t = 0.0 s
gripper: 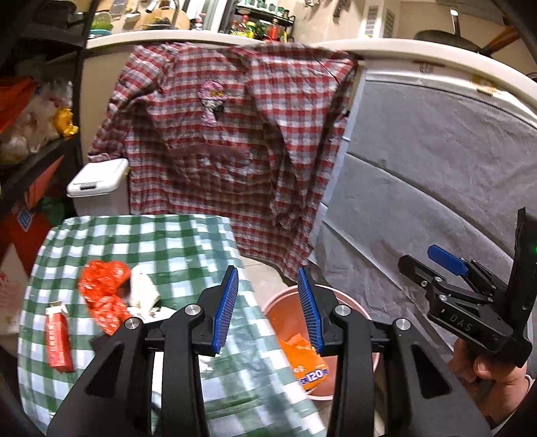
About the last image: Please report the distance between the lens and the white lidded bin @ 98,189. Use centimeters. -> 44.4 cm from the camera.
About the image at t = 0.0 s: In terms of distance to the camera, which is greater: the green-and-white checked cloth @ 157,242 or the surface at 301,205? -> That's the surface at 301,205.
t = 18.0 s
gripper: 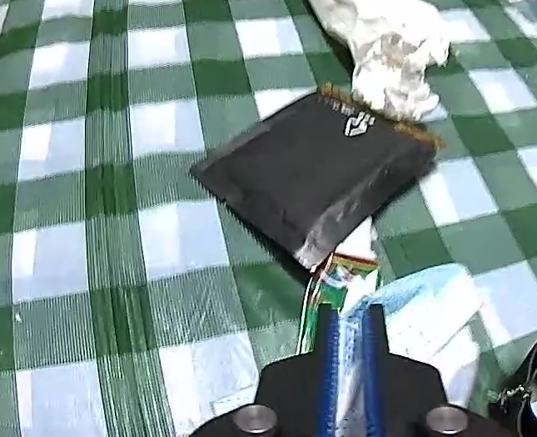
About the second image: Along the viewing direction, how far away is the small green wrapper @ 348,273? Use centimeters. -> Its depth is about 18.2 cm.
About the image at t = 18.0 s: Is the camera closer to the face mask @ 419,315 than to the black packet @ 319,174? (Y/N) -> Y
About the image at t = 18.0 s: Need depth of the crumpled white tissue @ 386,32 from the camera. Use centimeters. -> That's 22.6 cm.
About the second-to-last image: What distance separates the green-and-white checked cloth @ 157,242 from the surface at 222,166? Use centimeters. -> About 36.2 cm apart.
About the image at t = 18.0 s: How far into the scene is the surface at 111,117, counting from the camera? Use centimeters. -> 23.0 cm, roughly.
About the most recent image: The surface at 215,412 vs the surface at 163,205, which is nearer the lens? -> Going with the surface at 215,412.
